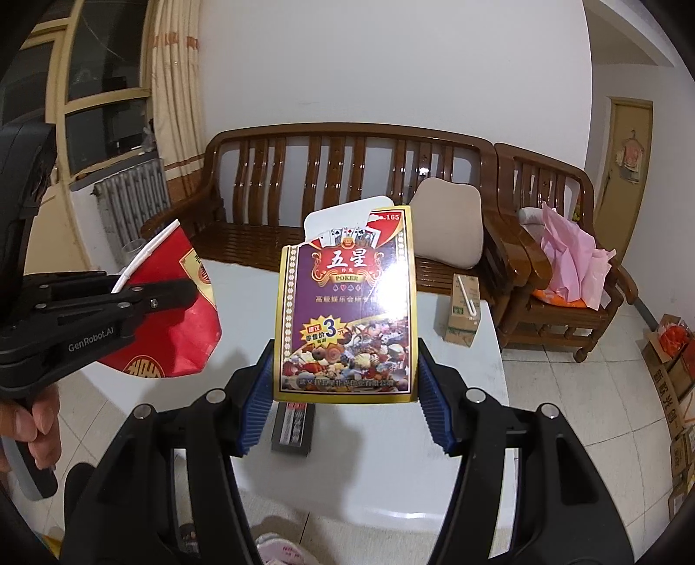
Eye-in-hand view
Operator: Give the depth of the spot at pixel x=134, y=318 relative to the camera. Use cm. Leave out the unit.
Robot: 9.5
Operator: Give the depth of the spot at pixel x=199, y=317 relative to the camera. Use cm. Leave out the unit.
Robot: 16.4
Operator: Give the depth of the spot at pixel x=543, y=340 relative to the camera. Use cm. Leave out the unit.
Robot: 93.8
Operator: Give the depth of the spot at pixel x=177, y=169 relative to the camera. Use cm. Leave out the unit.
Robot: 121.1
Operator: Give the depth of the spot at pixel x=186, y=231 relative to the camera. Use cm. Leave out the unit.
Robot: 133.3
Operator: Give the depth of the spot at pixel x=315, y=296 relative to the camera. Use cm. Leave out the unit.
Robot: 10.8
Operator: Report the point-to-point distance between the spot at pixel x=177, y=169 and the spot at pixel x=361, y=151. Use cm. Leave out the unit.
Robot: 104.7
Operator: At what distance from the camera does the spot at pixel x=361, y=151 appear? Use cm. Leave out the unit.
Robot: 128.0
